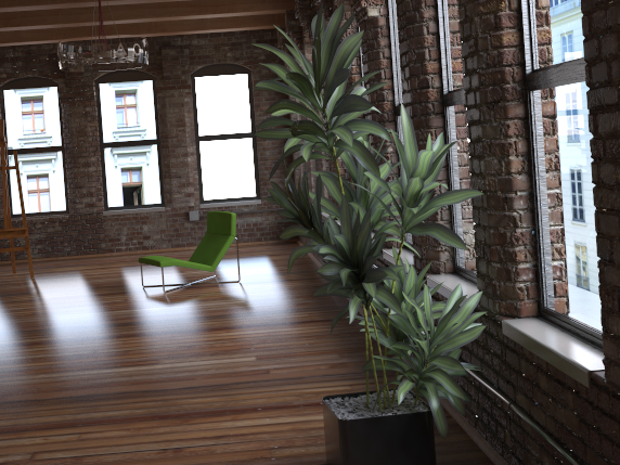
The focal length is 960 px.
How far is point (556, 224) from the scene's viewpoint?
3.94 meters

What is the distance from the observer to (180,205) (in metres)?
14.8

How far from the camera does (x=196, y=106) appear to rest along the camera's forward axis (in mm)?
14837

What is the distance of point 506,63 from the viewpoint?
4103mm

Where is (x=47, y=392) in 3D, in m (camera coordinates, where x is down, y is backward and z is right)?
(1.05, -6.29, -1.72)

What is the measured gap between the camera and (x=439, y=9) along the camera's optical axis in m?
5.49

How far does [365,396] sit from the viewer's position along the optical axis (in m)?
4.60

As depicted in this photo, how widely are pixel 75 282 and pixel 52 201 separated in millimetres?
3307

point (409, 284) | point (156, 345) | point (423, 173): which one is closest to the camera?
point (423, 173)

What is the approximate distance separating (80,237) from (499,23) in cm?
1145

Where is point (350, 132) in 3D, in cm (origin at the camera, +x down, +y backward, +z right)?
(-41, -395, 17)

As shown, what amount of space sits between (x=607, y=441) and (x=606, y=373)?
0.73 feet

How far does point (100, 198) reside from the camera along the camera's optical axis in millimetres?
14686

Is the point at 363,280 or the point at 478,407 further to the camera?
the point at 478,407

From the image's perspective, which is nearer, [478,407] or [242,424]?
[478,407]

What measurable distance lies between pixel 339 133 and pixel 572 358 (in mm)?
1270

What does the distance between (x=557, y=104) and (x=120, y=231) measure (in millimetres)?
11603

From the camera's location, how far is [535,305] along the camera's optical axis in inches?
165

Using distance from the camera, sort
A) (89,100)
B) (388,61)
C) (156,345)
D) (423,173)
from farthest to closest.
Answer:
(89,100) > (156,345) > (388,61) > (423,173)

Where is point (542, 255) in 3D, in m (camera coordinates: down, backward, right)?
(0.09, -4.13, 0.98)

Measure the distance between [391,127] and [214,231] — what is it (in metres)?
4.51

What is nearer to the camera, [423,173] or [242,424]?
[423,173]

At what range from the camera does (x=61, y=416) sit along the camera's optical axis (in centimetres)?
569
